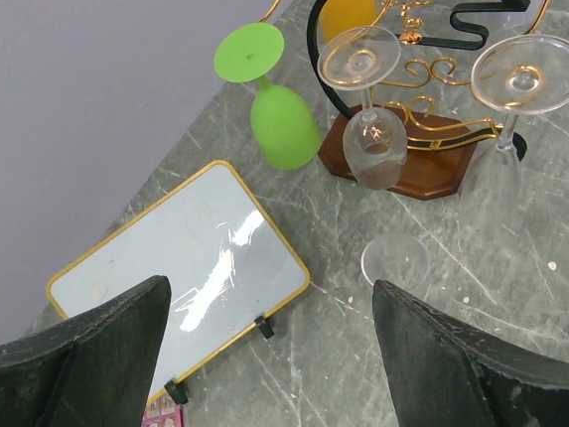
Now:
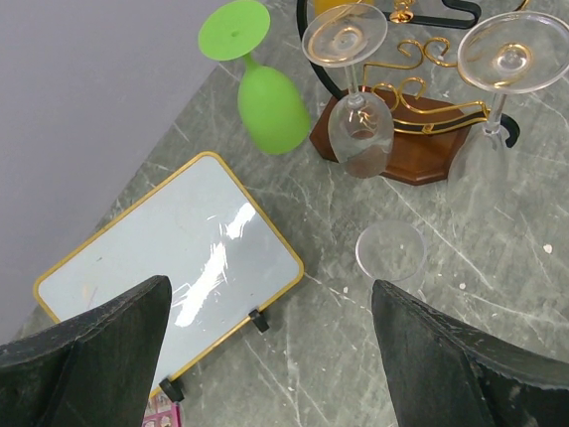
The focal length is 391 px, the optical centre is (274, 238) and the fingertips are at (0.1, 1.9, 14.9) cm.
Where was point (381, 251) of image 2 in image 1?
[386, 262]
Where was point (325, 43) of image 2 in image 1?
[339, 65]
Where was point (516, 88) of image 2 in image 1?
[528, 109]
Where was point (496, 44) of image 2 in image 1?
[507, 65]
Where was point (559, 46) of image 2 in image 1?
out of view
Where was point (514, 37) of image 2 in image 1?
[526, 59]
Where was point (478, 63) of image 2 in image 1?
[488, 82]
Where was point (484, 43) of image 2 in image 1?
[494, 64]
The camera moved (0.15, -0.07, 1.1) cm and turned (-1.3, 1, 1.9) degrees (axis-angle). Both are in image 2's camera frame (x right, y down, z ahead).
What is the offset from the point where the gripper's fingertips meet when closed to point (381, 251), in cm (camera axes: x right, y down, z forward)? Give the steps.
Same point in image 1: (386, 262)
Lens distortion: small
Corrected for the turn = (386, 262) rotated by (1.3, -1, -1.9) degrees = (379, 249)
Shift in x = 379 - 381 = -2 px, too small to triangulate
Depth ≈ 34.6 cm
Right of the camera = (x - centre x) · depth / focal length = (381 - 274) · 34.6 / 391 = 9.5 cm
Down from the camera = (y - centre y) · depth / focal length = (251 - 238) · 34.6 / 391 = 1.2 cm
Offset = (right, down, depth) - fingertips = (9.5, 1.2, 34.6) - (0.1, 1.9, 14.9) = (9.4, -0.7, 19.7) cm
Between the fingers? no
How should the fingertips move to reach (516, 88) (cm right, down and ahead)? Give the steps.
Same point in image 1: (528, 109)
Lens distortion: small
Corrected for the turn = (528, 109) rotated by (1.3, -1, -1.9) degrees = (516, 92)
Shift in y = 92 - 88 = 4 px, too small to triangulate
Depth ≈ 25.4 cm
Right of the camera ≈ 16.0 cm
Down from the camera ≈ -9.9 cm
Offset = (right, down, depth) - fingertips = (16.0, -9.9, 25.4) - (0.1, 1.9, 14.9) = (15.9, -11.8, 10.5) cm
Between the fingers? no
